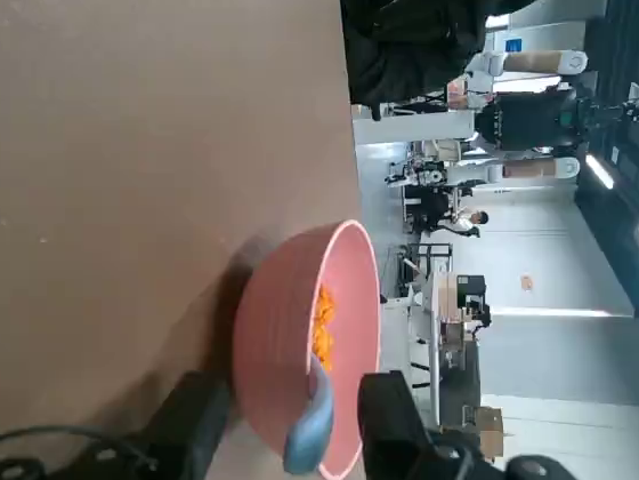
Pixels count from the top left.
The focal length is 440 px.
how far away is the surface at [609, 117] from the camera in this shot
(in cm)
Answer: 171.0
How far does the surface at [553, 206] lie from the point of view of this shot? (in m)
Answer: 7.880
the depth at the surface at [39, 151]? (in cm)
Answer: 12.7
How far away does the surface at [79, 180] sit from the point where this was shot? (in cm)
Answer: 14.0
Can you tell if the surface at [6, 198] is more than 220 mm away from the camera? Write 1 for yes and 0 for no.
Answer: 0
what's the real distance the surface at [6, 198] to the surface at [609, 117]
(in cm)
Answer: 206.1
